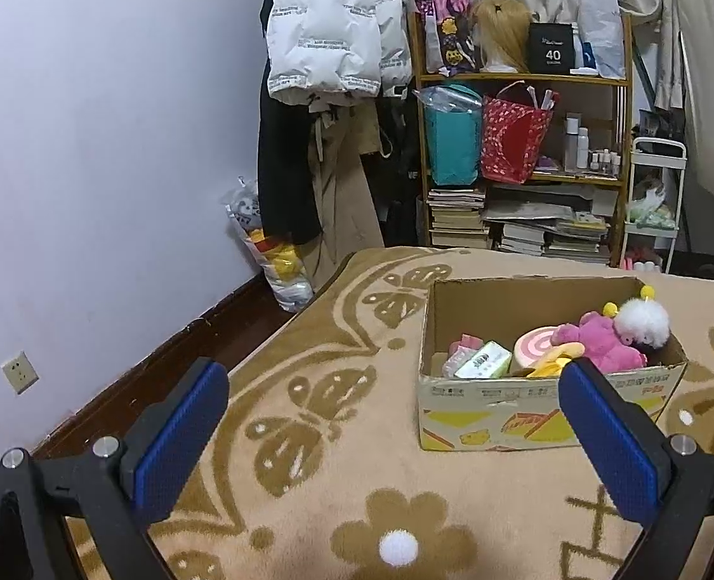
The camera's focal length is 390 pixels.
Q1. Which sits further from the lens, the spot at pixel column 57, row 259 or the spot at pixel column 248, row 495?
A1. spot at pixel column 57, row 259

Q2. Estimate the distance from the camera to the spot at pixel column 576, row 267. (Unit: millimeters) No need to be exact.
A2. 620

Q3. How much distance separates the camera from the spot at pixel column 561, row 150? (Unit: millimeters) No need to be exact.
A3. 1147

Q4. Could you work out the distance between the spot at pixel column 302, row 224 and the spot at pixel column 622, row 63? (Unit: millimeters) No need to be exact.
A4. 1147

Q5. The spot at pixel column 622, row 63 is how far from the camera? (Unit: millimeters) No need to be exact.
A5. 821

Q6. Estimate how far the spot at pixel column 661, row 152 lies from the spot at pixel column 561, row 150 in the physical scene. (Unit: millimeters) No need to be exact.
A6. 365

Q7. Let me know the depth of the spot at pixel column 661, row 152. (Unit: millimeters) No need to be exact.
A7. 872

